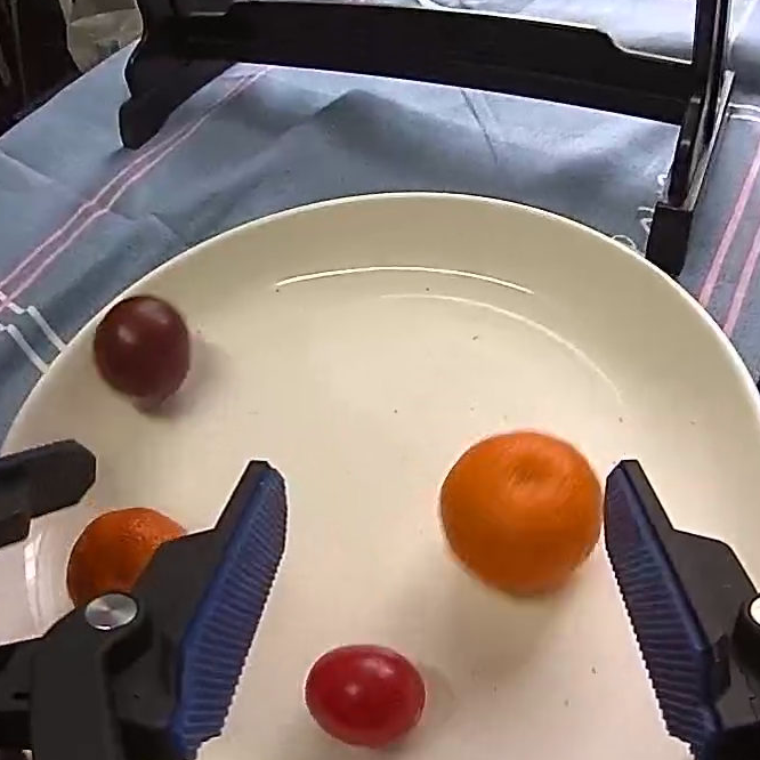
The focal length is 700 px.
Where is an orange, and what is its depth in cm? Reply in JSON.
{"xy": [522, 501], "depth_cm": 17.7}
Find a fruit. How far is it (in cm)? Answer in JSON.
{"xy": [142, 337], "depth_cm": 23.5}
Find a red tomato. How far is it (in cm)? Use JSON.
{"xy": [363, 692], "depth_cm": 15.3}
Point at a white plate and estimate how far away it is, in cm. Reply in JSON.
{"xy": [370, 337], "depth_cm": 27.1}
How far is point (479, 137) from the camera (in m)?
0.375
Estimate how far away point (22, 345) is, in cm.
28.0
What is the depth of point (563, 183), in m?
0.340
